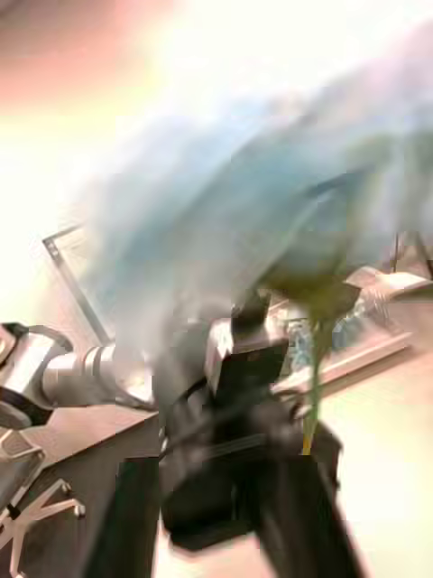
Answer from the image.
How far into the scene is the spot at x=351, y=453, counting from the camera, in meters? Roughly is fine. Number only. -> 0.50
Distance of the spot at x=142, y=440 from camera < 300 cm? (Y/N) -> Y
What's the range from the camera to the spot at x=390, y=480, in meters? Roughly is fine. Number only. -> 0.43
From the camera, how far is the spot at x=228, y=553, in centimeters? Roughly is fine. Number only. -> 46
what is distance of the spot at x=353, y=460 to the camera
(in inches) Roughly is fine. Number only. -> 19
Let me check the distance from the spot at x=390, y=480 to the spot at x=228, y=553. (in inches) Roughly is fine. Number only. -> 9
